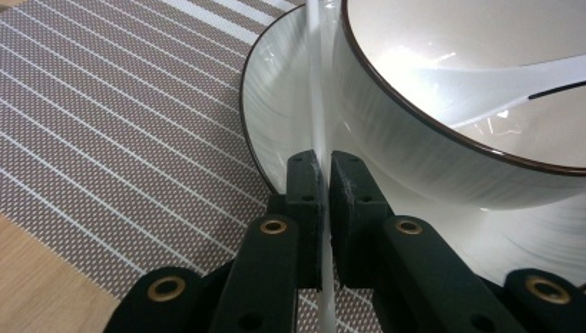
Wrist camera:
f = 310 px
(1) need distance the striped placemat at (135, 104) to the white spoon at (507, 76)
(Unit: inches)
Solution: around 7.0 in
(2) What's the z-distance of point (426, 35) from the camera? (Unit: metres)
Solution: around 0.146 m
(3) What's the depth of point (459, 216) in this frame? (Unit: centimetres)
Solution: around 14.2 cm
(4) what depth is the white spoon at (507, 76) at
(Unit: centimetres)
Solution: around 12.7 cm
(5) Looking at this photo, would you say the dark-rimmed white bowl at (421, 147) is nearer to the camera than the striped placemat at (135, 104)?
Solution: yep
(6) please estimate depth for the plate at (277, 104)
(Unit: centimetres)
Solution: around 15.6 cm
